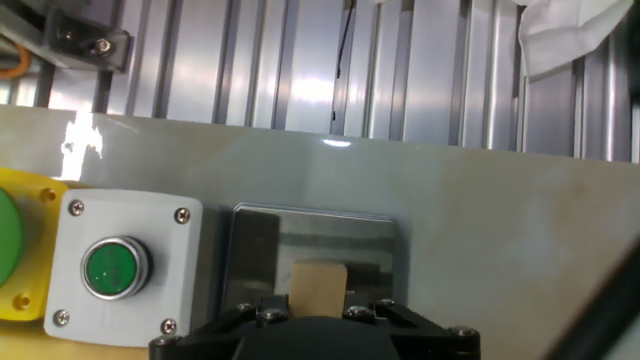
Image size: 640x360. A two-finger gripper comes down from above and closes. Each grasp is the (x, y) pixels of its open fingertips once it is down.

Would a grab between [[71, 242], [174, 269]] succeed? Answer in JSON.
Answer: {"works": true}

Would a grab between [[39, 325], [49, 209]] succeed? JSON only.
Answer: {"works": false, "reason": "misses"}

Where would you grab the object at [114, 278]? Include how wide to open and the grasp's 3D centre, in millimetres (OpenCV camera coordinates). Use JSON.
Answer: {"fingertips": [[110, 213], [128, 321]], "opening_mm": 51, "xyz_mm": [-96, 43, 215]}

